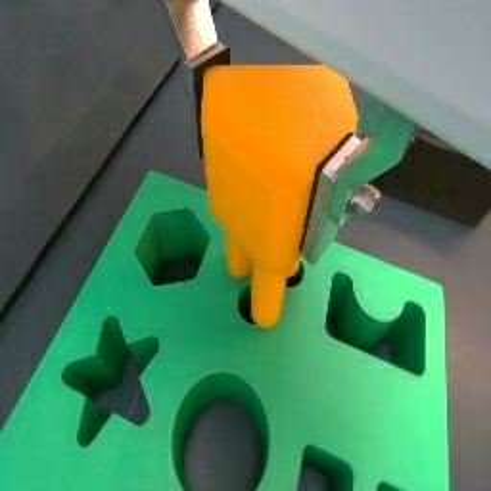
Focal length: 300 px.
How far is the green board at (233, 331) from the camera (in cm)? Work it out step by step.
Physical size ≈ 24.4 cm
Opposite edges: (60, 331), (444, 331)
Apparent size = 444 − 60 = 384 px
Distance = focal length × physical size ÷ apparent size = 300 × 24.4 ÷ 384 = 19.1 cm
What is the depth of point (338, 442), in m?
0.16
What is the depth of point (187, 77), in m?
0.14
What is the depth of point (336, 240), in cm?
28.2
